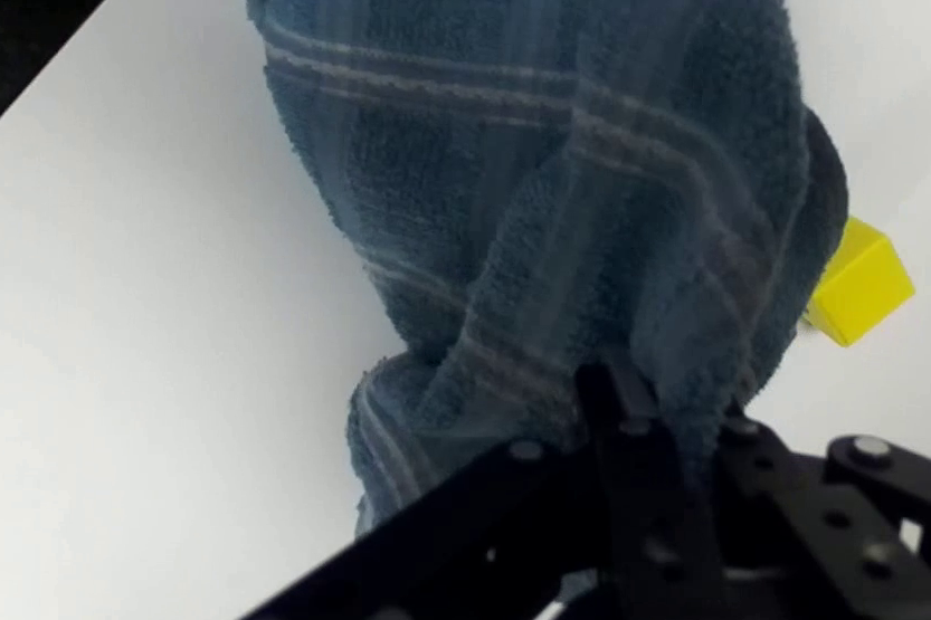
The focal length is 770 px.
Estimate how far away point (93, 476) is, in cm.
38.9
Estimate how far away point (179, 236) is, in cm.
34.3
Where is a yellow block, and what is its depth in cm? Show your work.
Position in the image: (865, 287)
Opposite edges: (839, 343), (888, 241)
Apparent size = √((888 − 839)² + (343 − 241)²) = 113 px
True size ≈ 6.0 cm
Depth = focal length × true size ÷ apparent size = 770 × 6.0 ÷ 113 = 40.9 cm
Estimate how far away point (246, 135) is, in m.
0.33
